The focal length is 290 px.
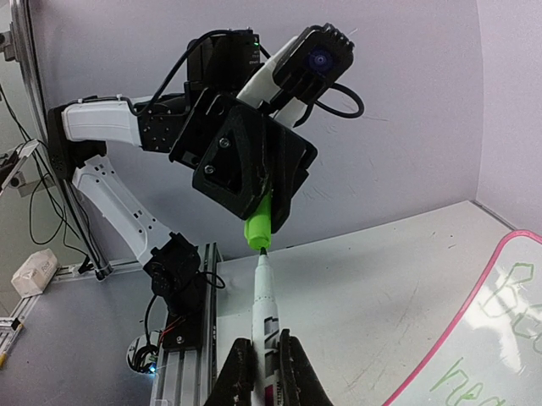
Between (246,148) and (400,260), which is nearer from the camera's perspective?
(246,148)

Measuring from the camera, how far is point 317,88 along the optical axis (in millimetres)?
180

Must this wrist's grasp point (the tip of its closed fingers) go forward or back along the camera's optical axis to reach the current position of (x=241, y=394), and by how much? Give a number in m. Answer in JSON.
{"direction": "back", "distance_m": 0.030}

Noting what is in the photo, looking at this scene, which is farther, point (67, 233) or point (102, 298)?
point (67, 233)

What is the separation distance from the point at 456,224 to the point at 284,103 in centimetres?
63.0

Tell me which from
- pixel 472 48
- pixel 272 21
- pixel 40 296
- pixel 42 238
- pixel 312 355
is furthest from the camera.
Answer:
pixel 42 238

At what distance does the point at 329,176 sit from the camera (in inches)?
25.19

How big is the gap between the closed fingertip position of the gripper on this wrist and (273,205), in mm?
79

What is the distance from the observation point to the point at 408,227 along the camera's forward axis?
0.65m

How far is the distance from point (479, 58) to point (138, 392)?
40.33 inches

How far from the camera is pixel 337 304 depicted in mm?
486

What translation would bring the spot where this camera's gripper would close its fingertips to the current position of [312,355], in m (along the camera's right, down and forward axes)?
(0.072, 0.180, 0.307)

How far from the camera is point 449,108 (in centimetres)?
59.8

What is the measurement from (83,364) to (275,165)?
533 millimetres

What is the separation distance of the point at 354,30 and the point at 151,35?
411 millimetres

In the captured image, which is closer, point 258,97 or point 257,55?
point 258,97

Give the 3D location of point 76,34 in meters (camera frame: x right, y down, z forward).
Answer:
(-0.393, -0.356, 0.451)

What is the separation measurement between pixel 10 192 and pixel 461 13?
1.29 metres

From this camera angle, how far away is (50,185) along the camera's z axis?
0.61 m

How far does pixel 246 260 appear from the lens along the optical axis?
2.149ft

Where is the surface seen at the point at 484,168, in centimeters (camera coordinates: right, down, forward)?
(62.6, -10.1, 66.3)

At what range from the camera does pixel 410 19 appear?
0.50m

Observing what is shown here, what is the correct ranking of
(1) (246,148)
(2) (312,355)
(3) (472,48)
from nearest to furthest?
1. (1) (246,148)
2. (2) (312,355)
3. (3) (472,48)

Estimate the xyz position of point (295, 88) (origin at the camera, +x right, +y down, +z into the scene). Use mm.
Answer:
(21, -76, 181)

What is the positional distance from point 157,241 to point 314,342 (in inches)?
11.70

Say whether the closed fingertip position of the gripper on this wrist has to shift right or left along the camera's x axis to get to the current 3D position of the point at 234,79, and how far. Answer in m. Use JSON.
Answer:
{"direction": "left", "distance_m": 0.030}

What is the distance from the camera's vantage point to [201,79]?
0.26 m
